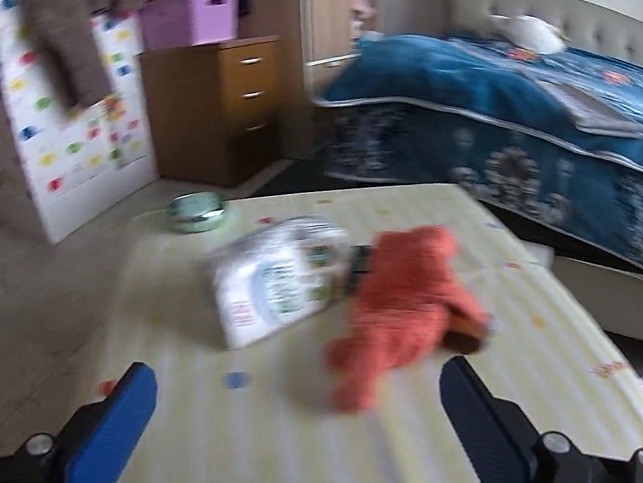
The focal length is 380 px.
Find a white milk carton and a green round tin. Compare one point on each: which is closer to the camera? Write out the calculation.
White milk carton: at (280, 281), depth ≈ 27.5 cm
Green round tin: at (197, 212), depth ≈ 41.2 cm
Compare the depths: 27.5 < 41.2
Closer to the camera: white milk carton
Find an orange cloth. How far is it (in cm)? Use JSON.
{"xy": [399, 309], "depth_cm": 26.2}
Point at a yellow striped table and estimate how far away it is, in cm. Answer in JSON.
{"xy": [285, 478], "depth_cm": 19.2}
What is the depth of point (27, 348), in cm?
83.1
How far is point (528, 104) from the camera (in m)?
0.466
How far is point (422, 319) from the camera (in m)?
0.251
